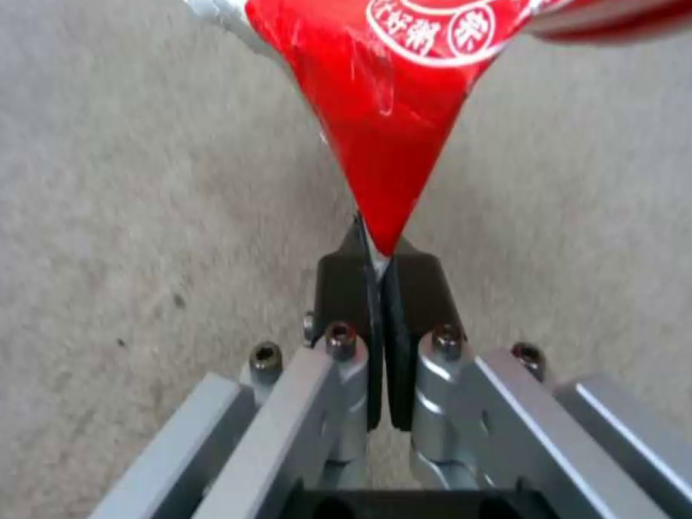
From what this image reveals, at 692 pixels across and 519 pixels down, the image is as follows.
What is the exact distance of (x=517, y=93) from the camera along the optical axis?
251 mm

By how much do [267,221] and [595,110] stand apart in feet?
0.758

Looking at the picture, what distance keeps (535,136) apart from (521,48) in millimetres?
87

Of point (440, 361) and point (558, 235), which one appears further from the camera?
point (558, 235)

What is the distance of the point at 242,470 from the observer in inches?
2.32

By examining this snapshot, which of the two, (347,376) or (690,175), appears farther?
(690,175)

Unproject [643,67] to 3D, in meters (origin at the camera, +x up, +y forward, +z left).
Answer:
(0.117, 0.298, -0.242)

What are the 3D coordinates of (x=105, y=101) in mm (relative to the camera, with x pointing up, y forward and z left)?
(72, 222, 146)

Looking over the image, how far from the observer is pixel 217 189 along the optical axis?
0.675ft

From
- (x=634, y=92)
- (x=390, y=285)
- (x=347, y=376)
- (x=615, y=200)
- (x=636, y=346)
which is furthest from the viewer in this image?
(x=634, y=92)

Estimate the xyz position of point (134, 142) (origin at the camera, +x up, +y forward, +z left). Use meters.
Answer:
(0.051, 0.213, 0.122)

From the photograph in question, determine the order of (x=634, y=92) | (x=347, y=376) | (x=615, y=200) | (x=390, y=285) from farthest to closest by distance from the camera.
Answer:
(x=634, y=92)
(x=615, y=200)
(x=390, y=285)
(x=347, y=376)

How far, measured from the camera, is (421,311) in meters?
0.099

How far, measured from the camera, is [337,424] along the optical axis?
8.4cm

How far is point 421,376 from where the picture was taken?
0.089 metres

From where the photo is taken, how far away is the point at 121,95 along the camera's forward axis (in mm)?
227

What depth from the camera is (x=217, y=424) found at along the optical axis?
0.227 ft

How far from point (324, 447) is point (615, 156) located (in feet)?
0.802

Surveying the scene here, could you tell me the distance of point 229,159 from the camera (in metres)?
0.218

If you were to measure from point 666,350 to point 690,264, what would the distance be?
0.054m

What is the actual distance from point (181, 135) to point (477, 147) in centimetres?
17.8

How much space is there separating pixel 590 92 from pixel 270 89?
9.07 inches

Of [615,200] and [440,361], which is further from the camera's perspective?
[615,200]
